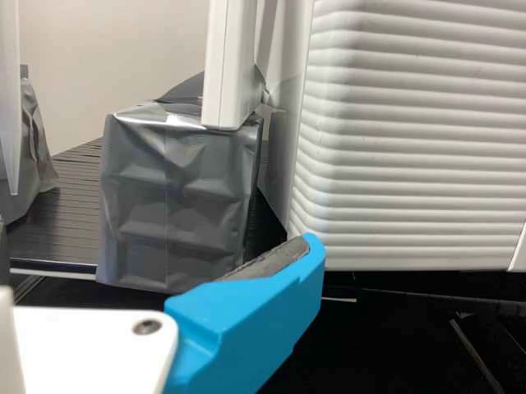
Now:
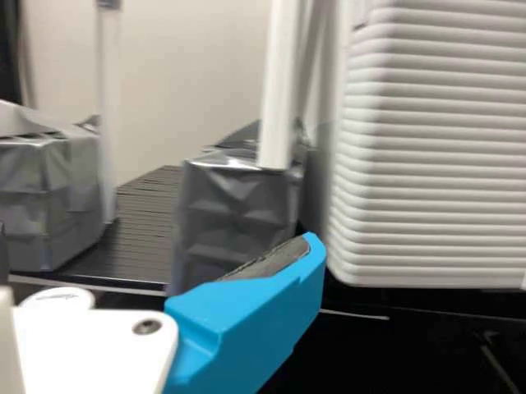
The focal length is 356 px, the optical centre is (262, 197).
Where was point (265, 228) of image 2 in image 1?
[214, 201]
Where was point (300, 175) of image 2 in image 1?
[255, 136]
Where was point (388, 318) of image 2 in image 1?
[355, 300]
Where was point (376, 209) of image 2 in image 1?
[345, 179]
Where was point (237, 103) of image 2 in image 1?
[200, 63]
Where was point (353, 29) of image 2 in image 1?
out of view
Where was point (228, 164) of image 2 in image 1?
[165, 121]
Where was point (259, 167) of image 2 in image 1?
[204, 126]
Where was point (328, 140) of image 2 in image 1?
[292, 99]
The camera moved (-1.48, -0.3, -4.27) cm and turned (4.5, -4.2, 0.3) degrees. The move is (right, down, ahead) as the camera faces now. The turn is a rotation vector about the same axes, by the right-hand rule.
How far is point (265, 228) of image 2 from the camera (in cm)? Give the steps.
Match in image 1: (214, 201)
Lens distortion: small
Corrected for the turn = (214, 201) rotated by (-4.5, 4.2, -0.3) degrees = (240, 229)
Parallax in x = 240 − 265 = -25 px
Pixels from centre = 240 − 262 = -22 px
Depth = (focal length × move right − pixels from centre × move ahead) / parallax = (356 × (-1.48) − (-22) × (-4.27)) / (-25) = (-526.88 − 93.94) / (-25) = -620.82 / (-25) = 24.8 cm
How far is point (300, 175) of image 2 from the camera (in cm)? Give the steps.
Match in image 1: (255, 136)
Lens distortion: small
Corrected for the turn = (255, 136) rotated by (-4.5, 4.2, -0.3) degrees = (281, 164)
Parallax in x = 281 − 300 = -19 px
Pixels from centre = 281 − 262 = 19 px
Depth = (focal length × move right − pixels from centre × move ahead) / parallax = (356 × (-1.48) − 19 × (-4.27)) / (-19) = (-526.88 − (-81.13)) / (-19) = -445.75 / (-19) = 23.5 cm
